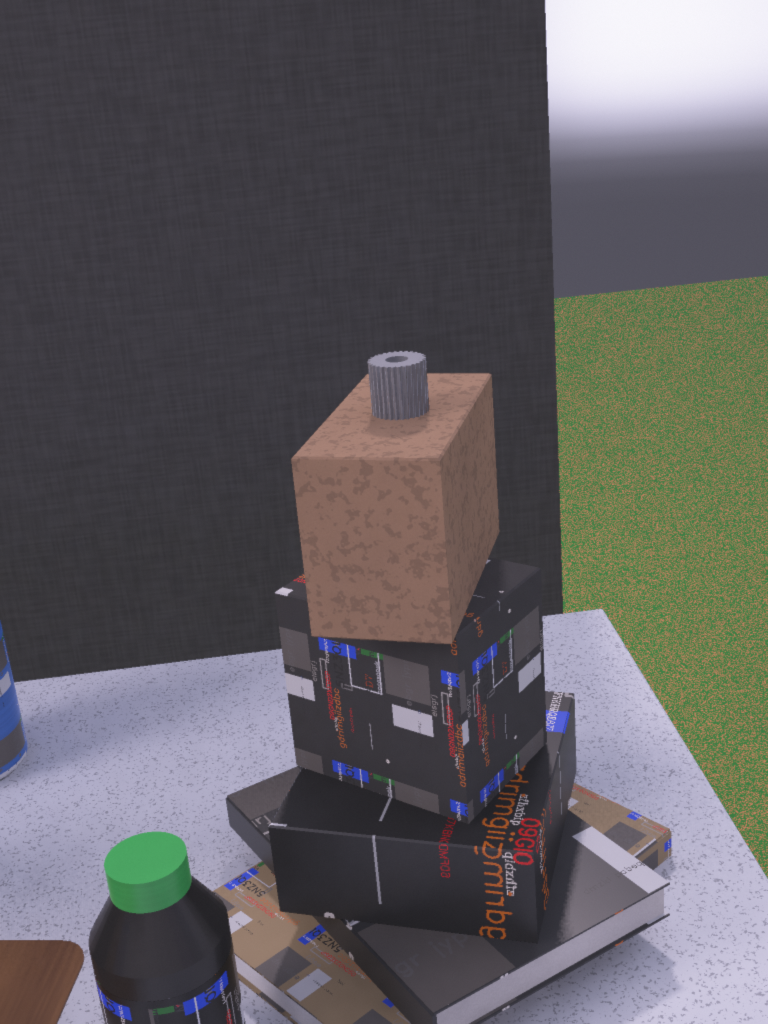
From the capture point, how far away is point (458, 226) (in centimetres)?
89.5

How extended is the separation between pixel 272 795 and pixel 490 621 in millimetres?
181

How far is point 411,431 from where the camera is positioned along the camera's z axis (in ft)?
1.552

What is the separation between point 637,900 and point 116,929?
21.5 cm

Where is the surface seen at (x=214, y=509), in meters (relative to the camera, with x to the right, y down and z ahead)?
(-0.128, -0.002, 0.954)

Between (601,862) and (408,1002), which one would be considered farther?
(601,862)

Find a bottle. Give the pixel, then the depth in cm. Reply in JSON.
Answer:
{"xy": [162, 940], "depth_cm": 45.3}

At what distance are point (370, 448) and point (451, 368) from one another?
1.591 feet

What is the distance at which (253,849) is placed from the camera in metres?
0.606

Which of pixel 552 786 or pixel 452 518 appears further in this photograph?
pixel 552 786

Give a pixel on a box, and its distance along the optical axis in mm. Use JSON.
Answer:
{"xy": [398, 513], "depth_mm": 456}

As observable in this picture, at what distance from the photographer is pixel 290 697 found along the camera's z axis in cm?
54.5

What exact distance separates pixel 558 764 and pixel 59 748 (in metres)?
0.322

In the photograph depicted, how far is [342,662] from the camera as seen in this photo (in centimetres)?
51.9

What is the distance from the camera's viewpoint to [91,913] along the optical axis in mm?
598

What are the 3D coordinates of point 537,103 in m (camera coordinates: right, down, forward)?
(0.105, -0.281, 0.870)

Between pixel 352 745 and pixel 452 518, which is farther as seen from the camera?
pixel 352 745

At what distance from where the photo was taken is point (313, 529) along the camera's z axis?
46.7 centimetres

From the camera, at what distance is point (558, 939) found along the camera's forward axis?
511 millimetres
